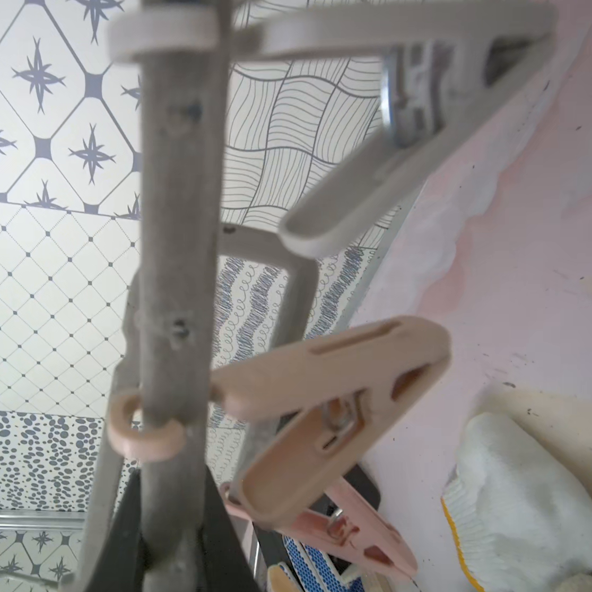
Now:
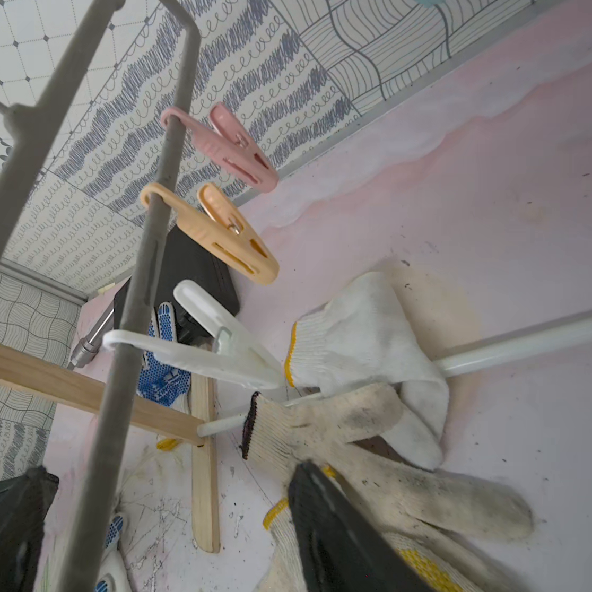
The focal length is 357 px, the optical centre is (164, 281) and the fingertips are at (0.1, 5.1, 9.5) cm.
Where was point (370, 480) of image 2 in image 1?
out of view
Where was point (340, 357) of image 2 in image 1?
[511, 542]
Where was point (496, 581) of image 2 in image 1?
out of view
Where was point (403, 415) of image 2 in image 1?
out of view
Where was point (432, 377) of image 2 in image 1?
out of view
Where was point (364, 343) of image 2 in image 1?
[522, 516]
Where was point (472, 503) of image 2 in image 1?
out of view
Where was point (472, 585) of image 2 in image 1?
out of view
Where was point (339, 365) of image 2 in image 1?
[515, 556]
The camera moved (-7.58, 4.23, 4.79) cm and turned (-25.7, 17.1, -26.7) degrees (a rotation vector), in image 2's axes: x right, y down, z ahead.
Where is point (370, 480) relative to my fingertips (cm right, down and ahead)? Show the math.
Match in image 1: out of view, so can't triangulate
Depth by eye ≈ 27.0 cm
Right of the camera ≈ 15.6 cm
Down from the camera ≈ 14.1 cm
Offset = (right, down, depth) - fingertips = (15.6, 14.1, 27.0) - (0.1, 5.1, 9.5) = (15.5, 9.0, 17.5) cm
Would closing now pinch that exact spot? no
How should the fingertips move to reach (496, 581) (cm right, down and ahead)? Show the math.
Match in image 1: out of view, so can't triangulate
Depth by eye ≈ 21.5 cm
Right of the camera ≈ 20.0 cm
Down from the camera ≈ 16.9 cm
Offset = (right, down, depth) - fingertips = (20.0, 16.9, 21.5) - (0.1, 5.1, 9.5) = (19.9, 11.8, 12.0) cm
Would closing now pinch that exact spot? no
